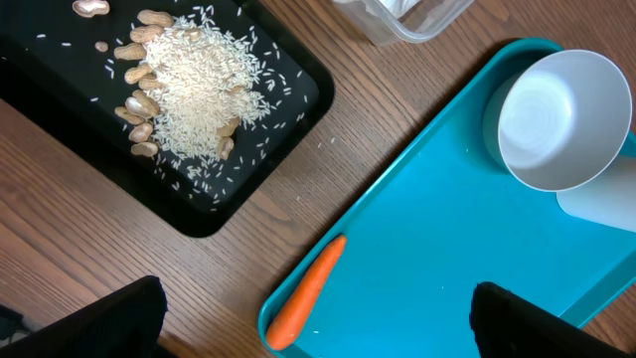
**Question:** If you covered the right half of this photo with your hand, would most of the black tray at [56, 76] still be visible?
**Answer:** yes

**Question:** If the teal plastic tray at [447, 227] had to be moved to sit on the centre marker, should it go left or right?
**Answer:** left

